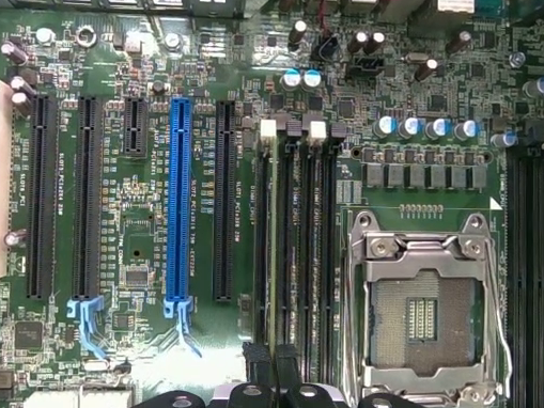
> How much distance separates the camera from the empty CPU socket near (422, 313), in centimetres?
20.7 cm
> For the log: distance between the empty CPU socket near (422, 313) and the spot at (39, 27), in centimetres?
22.8 cm
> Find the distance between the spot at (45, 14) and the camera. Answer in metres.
0.190 m
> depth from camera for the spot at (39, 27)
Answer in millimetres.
190 mm
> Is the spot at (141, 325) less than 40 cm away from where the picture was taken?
yes
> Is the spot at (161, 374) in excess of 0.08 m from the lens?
yes
